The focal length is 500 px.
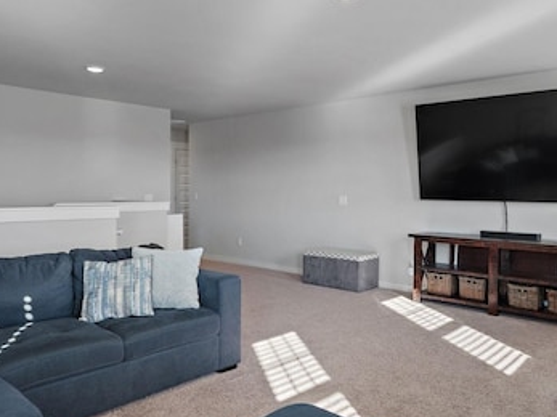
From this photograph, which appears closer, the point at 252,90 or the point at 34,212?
the point at 34,212

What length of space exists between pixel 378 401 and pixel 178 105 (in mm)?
5078

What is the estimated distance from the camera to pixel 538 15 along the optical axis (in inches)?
120

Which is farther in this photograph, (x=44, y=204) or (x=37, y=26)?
(x=44, y=204)

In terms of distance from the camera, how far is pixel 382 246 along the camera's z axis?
5.93 m

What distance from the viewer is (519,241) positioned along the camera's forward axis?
4.40m

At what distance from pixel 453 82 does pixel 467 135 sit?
63 cm

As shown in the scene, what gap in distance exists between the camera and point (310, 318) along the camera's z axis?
456cm

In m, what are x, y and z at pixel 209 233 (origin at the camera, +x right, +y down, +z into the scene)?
(-1.10, 0.41, 8.33)

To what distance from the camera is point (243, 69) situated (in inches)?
187

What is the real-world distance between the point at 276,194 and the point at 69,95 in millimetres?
2898

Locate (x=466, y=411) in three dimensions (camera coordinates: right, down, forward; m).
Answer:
(1.03, 1.11, 2.60)

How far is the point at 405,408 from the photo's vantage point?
2.66 m

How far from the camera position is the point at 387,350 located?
143 inches

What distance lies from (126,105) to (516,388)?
5.63 m

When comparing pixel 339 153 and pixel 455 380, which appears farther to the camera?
pixel 339 153

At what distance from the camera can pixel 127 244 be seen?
17.1 feet

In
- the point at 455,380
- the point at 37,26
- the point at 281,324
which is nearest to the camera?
the point at 455,380

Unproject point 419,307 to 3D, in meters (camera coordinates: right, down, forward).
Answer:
(1.46, 1.01, 4.95)

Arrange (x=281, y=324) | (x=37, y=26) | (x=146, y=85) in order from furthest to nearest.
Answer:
(x=146, y=85) > (x=281, y=324) > (x=37, y=26)

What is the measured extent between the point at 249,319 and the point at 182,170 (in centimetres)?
478

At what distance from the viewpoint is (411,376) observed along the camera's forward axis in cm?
312

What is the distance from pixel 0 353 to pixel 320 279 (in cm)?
397
